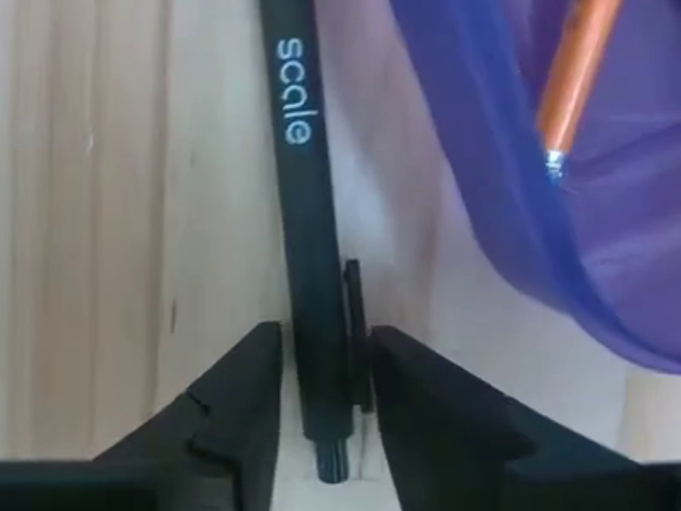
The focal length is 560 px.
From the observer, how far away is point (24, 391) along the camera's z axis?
0.091 m

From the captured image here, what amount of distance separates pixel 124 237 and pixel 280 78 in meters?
0.037

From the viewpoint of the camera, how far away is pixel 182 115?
0.293 ft

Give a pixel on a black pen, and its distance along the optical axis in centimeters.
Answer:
(299, 162), 9.0 centimeters

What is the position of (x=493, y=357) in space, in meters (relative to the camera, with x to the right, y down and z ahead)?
(0.027, 0.019, 0.106)

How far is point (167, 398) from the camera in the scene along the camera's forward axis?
3.78 inches

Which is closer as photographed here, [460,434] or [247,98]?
[460,434]

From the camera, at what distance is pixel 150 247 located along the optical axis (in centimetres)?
9.2

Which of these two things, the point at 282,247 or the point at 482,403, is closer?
the point at 482,403

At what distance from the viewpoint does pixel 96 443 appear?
95mm

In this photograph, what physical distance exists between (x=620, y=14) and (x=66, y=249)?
97 millimetres

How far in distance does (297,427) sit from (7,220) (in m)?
0.062

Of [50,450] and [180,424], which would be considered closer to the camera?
[180,424]

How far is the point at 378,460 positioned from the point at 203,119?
0.226ft

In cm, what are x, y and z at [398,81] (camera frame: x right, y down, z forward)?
(0.9, -2.9, 9.5)

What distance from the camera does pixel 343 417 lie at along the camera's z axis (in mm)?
97

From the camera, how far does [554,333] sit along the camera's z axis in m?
0.107

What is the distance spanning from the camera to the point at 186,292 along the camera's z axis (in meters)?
0.094
